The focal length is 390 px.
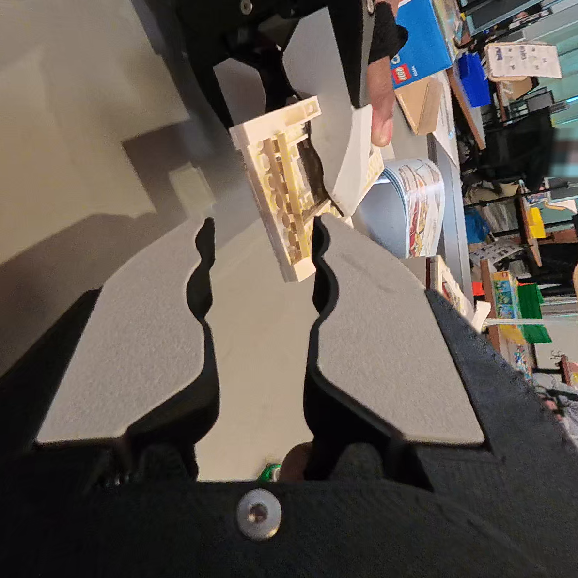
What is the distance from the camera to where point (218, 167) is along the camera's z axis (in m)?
0.217

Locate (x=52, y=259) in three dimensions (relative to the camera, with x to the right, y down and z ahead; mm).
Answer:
(-88, -12, 140)

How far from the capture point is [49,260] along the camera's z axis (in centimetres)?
13.9

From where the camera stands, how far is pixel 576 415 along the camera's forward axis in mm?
2087

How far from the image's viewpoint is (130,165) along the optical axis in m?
0.170

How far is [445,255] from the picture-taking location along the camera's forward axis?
59.1 centimetres

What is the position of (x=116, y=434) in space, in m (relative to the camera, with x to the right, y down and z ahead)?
(-0.028, 0.023, 0.064)

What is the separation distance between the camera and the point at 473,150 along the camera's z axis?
416.5 centimetres

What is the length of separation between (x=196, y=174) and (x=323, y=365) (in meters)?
0.158

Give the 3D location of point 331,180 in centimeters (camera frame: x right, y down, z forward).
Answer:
(1.9, -5.2, 17.9)

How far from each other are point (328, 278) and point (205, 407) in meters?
0.043

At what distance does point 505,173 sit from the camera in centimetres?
369.8

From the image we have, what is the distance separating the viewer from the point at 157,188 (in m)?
0.181

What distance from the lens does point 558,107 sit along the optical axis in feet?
12.138
